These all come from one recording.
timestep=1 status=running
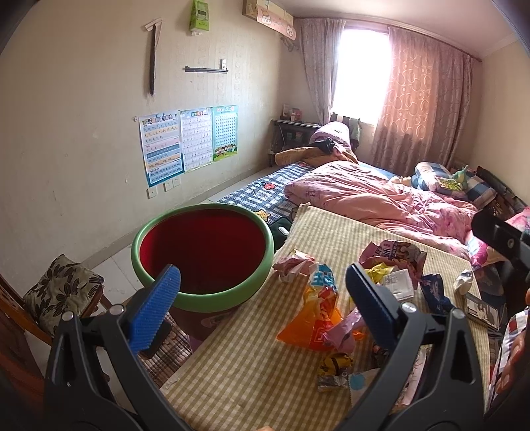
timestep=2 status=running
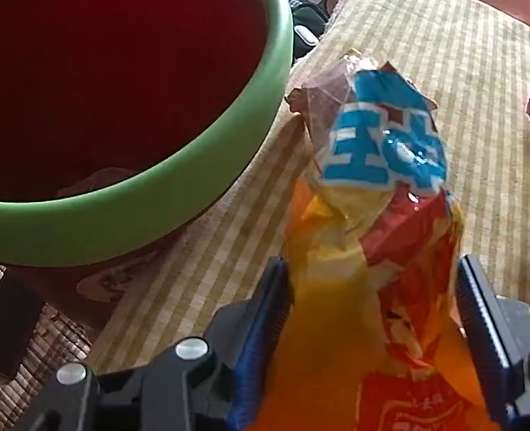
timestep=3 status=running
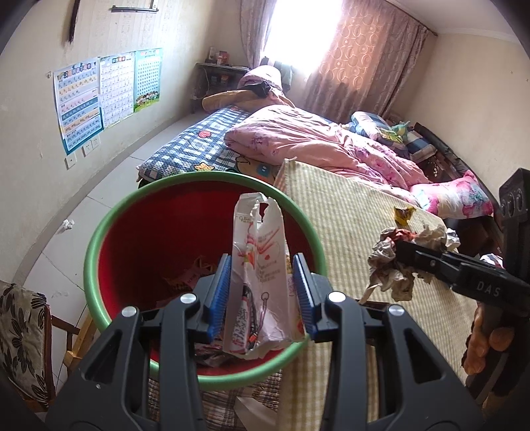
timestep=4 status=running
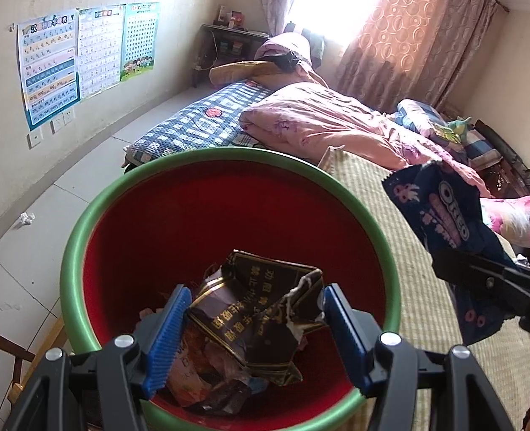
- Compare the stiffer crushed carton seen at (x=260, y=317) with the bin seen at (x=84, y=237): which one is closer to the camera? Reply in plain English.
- That's the stiffer crushed carton.
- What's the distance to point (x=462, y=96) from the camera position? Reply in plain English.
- Depth: 1.984 metres.
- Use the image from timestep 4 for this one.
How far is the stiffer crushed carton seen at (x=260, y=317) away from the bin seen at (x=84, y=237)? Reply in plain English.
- 0.115 metres or so.
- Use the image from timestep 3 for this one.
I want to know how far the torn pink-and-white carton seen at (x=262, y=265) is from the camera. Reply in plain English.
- 0.105 metres from the camera.
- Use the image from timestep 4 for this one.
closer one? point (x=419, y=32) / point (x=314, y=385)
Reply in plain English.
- The closer one is point (x=314, y=385).
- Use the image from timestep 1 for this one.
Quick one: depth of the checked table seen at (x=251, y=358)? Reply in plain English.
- Around 0.206 metres.
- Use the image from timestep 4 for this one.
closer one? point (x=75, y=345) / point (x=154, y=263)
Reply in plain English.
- Point (x=75, y=345).
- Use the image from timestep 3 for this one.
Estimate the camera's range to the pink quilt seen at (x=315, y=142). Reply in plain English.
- Around 0.968 metres.
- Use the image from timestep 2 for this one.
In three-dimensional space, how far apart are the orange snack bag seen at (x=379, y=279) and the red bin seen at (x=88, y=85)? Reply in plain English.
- Around 0.277 metres, point to point.
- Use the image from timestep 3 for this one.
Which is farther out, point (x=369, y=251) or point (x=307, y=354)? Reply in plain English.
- Point (x=369, y=251), I'd say.
